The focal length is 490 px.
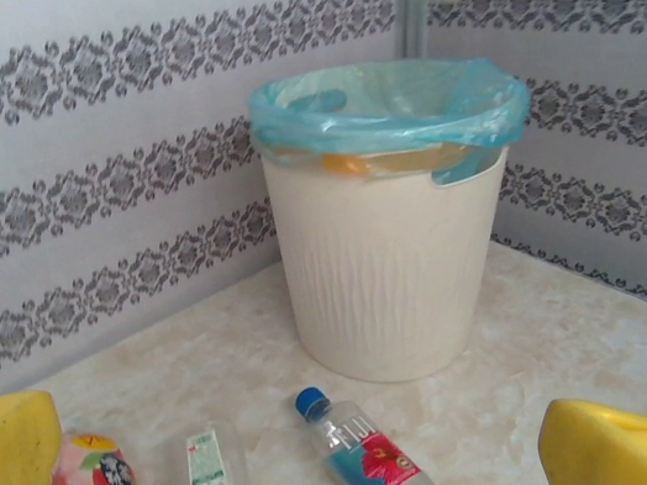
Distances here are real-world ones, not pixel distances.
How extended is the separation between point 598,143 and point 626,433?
0.703 meters

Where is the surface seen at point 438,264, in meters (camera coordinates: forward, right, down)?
(0.458, 0.106, 0.021)

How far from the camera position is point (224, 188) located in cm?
68.8

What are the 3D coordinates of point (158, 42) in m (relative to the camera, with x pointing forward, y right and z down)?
(0.558, -0.194, -0.235)

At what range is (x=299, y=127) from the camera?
397 millimetres

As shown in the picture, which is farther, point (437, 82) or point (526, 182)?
point (526, 182)

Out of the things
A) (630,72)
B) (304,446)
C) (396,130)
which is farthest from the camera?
(630,72)

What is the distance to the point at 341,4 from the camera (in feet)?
2.353

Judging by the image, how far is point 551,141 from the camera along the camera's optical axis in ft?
2.383

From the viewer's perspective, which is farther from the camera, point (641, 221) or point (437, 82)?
point (641, 221)

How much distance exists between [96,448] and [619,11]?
74.8cm

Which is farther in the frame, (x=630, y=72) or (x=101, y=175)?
(x=630, y=72)

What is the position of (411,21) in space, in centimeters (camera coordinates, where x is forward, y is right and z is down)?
(79.6, 14.3, -36.0)

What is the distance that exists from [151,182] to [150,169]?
16 millimetres

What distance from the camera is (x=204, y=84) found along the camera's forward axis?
61.5cm

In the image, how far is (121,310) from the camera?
63.8cm

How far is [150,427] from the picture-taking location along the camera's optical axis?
1.682 ft

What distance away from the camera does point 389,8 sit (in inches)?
30.92

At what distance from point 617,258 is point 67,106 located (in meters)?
0.755

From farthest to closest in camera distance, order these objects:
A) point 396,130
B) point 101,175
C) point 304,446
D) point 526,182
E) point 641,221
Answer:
1. point 526,182
2. point 641,221
3. point 101,175
4. point 304,446
5. point 396,130

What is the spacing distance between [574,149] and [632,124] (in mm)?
81

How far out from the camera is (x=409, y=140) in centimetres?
37.7

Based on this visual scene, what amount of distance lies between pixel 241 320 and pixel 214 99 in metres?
0.298
